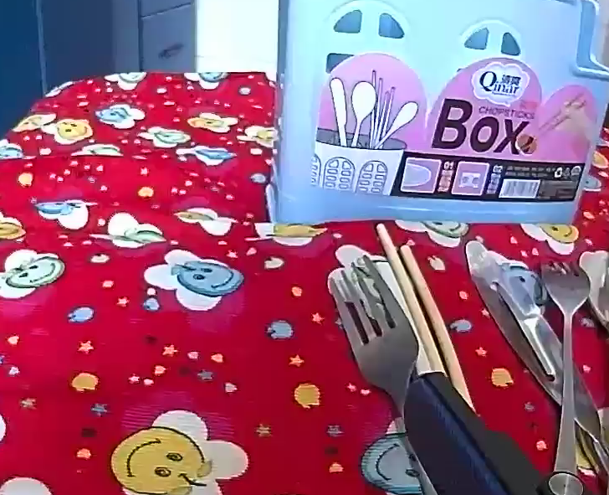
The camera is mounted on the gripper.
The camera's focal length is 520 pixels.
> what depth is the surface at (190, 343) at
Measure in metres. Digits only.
0.180
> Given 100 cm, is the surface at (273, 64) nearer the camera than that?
No
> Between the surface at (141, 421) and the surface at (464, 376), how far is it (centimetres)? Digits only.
11.4
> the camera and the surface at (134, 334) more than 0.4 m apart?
No
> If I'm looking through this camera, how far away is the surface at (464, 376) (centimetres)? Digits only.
18.0
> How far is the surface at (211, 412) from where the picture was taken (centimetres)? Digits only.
15.6
